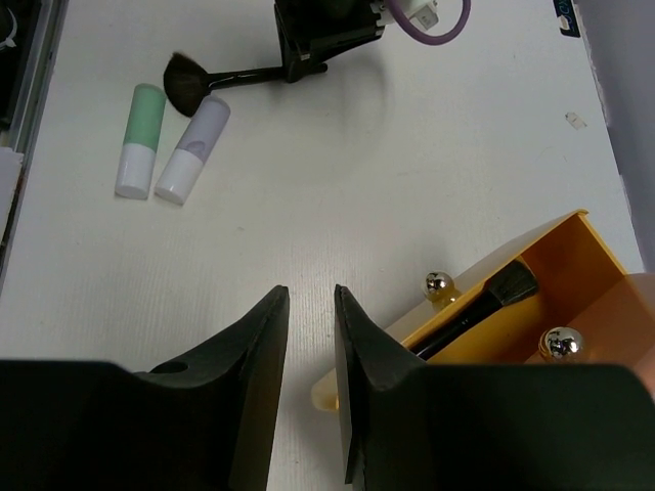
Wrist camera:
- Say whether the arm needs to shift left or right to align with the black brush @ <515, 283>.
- right
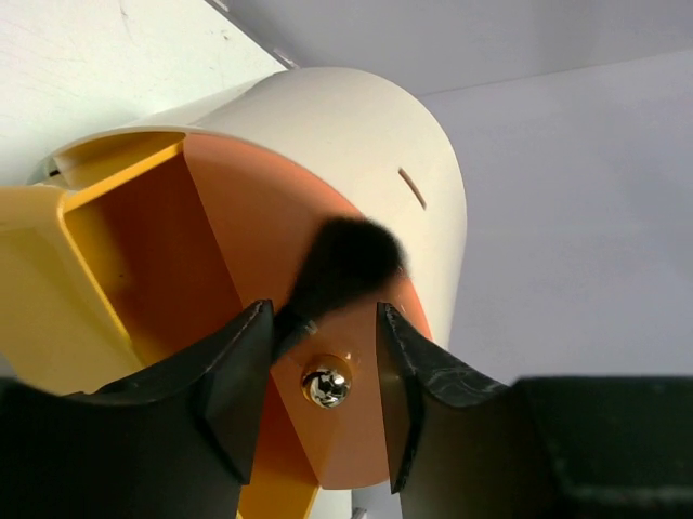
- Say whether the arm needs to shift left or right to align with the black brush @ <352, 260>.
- right
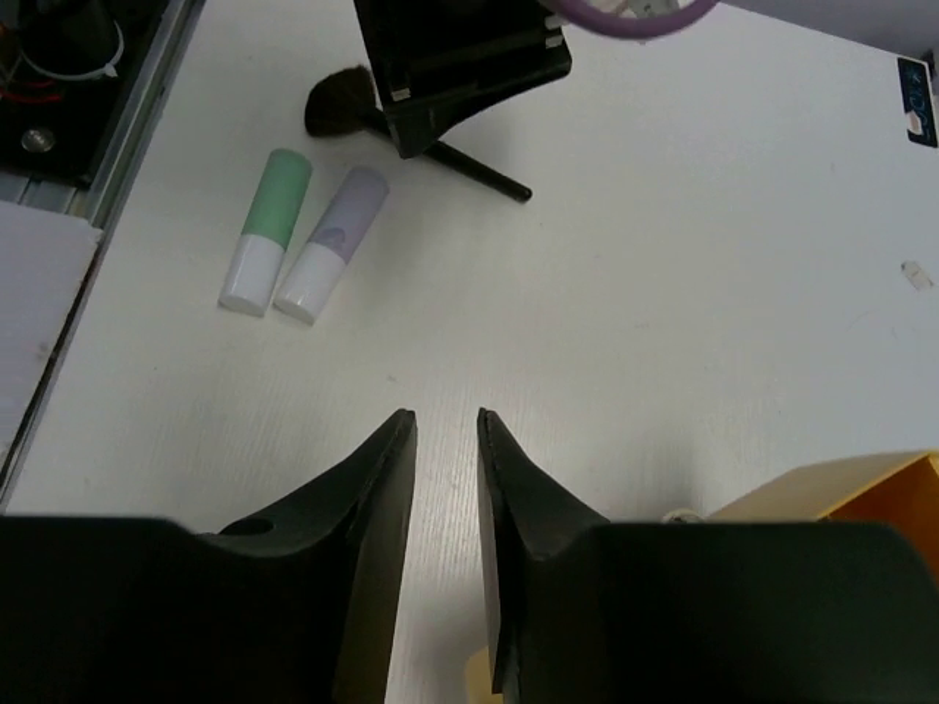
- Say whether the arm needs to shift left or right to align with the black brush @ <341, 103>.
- left
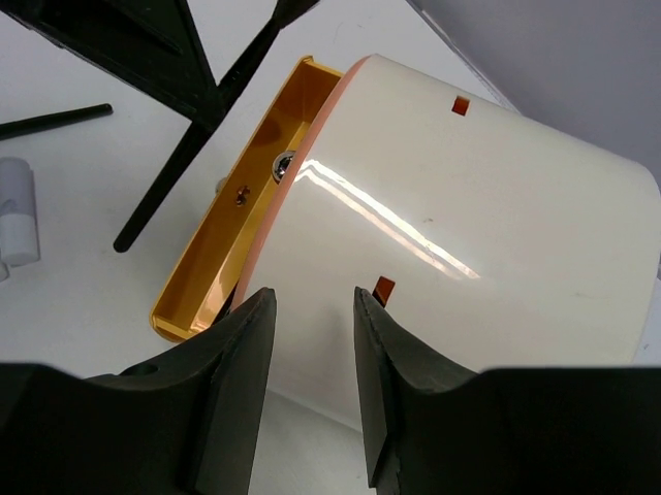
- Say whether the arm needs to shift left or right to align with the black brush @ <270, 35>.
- left
